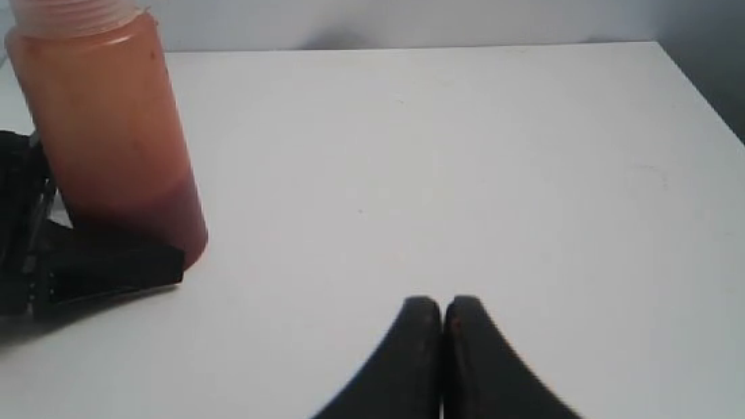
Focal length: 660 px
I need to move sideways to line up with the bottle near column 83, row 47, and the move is 17.3 cm to the left.
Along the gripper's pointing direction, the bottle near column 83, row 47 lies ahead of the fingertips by 24.2 cm.
